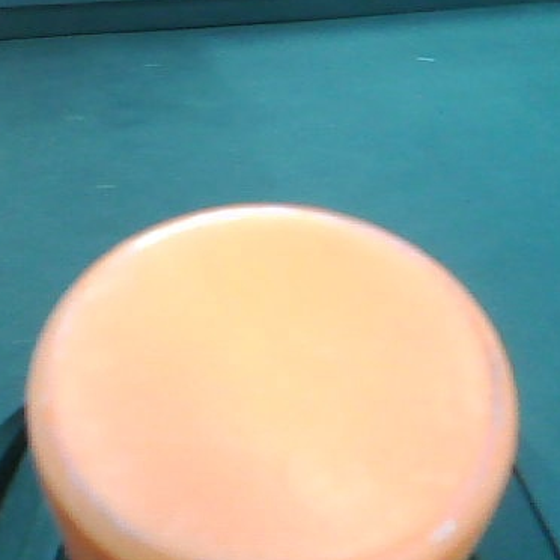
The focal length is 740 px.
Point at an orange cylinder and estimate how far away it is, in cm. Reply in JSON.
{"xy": [273, 419], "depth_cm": 7.7}
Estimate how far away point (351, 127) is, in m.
0.751
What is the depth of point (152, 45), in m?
0.861
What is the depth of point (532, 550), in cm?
8.1
